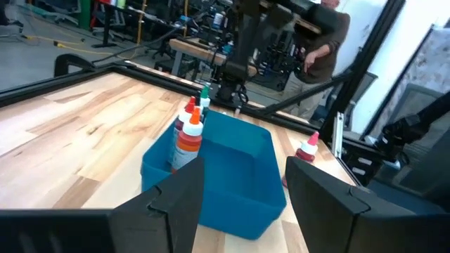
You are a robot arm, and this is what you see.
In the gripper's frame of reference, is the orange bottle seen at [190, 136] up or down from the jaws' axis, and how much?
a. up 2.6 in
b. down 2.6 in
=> b
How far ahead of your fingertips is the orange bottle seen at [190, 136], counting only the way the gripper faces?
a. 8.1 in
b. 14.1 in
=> a
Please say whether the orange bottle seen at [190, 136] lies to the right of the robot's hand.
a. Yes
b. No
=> b
